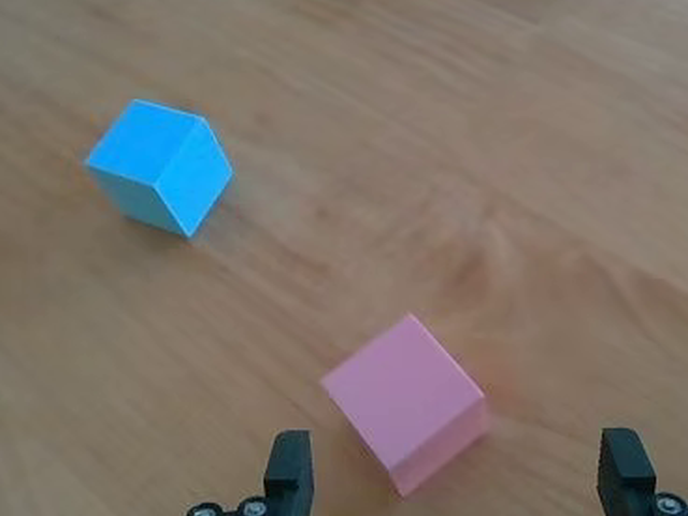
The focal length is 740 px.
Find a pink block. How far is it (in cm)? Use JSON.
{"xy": [415, 408], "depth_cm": 18.3}
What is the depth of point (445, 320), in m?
0.228
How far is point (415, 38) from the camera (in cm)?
29.4
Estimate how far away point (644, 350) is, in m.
0.215
